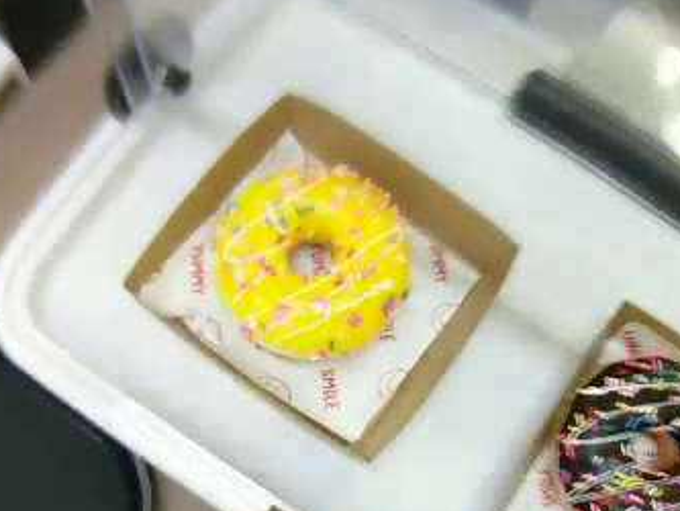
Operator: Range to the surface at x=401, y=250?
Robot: The surface at x=401, y=250 sits 340 millimetres from the camera.
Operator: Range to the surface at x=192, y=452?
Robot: The surface at x=192, y=452 sits 319 millimetres from the camera.
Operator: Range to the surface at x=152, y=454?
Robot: The surface at x=152, y=454 sits 317 millimetres from the camera.
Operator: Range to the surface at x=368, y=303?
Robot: The surface at x=368, y=303 sits 331 millimetres from the camera.
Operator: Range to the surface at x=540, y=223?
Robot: The surface at x=540, y=223 sits 386 millimetres from the camera.
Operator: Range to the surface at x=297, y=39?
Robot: The surface at x=297, y=39 sits 417 millimetres from the camera.
